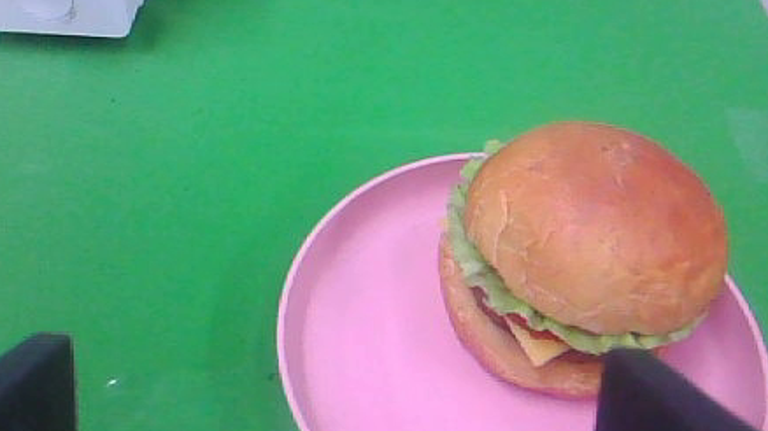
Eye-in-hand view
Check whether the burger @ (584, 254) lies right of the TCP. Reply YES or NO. YES
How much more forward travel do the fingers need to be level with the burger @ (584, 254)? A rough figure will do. 0.19 m
